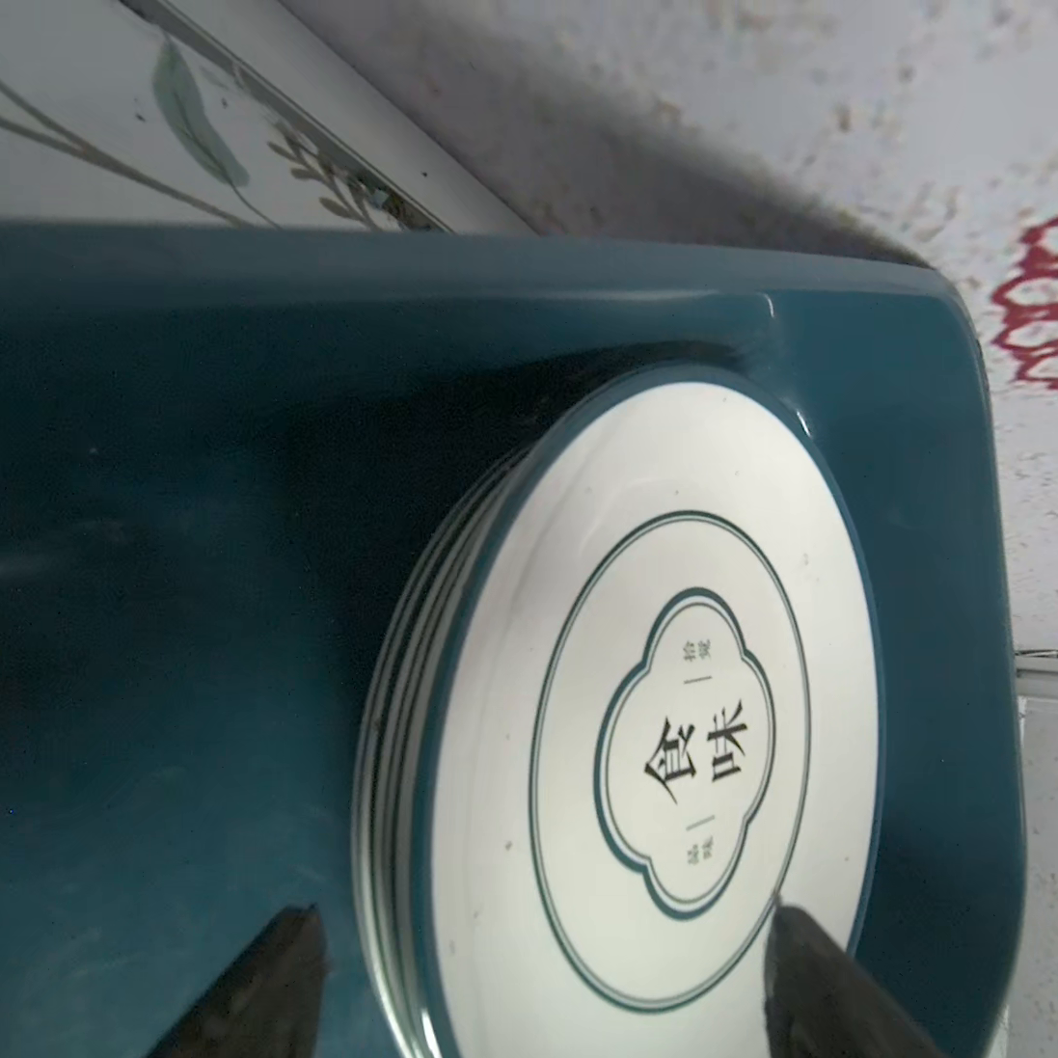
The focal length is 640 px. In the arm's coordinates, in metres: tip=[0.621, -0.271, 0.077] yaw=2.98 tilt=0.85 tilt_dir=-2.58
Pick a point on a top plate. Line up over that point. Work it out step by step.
Top plate: pixel (633, 721)
Spot straight below the gripper: (455, 899)
Offset right in the picture: about 0.053 m
Offset up in the picture: about 0.021 m
Picture right, in the arm's axes = (cos(yaw), sin(yaw)) = (cos(2.98), sin(2.98)) = (-0.987, 0.161)
Picture up, in the arm's axes = (-sin(yaw), cos(yaw)) = (-0.161, -0.987)
Move = offset right * picture right + offset up * picture up = 0.053 * (-0.987, 0.161) + 0.021 * (-0.161, -0.987) = (-0.056, -0.012) m
New position = tip + move = (0.621, -0.271) + (-0.056, -0.012) = (0.565, -0.283) m
Length of the move = sqrt((-0.056)^2 + (-0.012)^2) = 0.057 m
Lined up before moving (within 0.02 m)? 0.057 >= 0.02, so no
